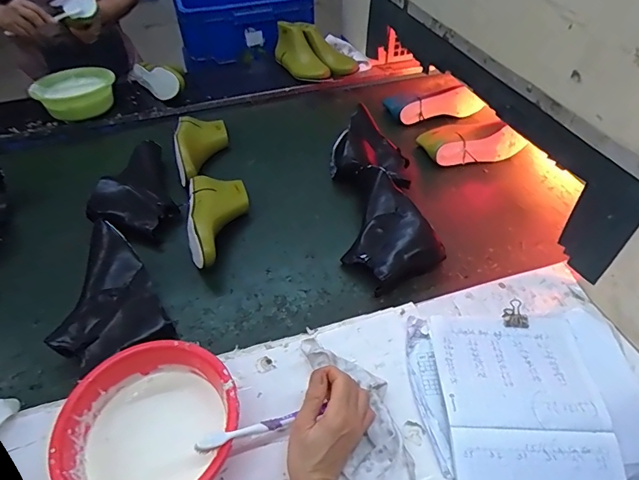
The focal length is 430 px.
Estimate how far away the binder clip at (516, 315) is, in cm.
62.4
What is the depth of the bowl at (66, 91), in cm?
108.3
